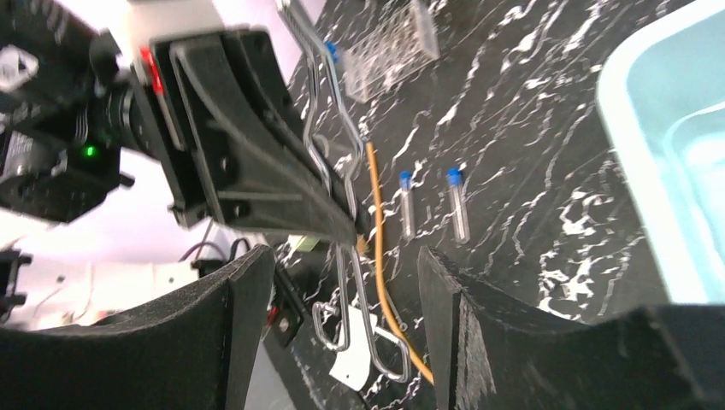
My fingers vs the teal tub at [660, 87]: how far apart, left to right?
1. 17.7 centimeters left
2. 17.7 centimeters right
2
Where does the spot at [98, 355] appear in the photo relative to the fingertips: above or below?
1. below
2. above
1
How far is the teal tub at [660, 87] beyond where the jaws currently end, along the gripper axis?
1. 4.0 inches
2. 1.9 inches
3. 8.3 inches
1
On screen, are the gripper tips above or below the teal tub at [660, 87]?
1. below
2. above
1
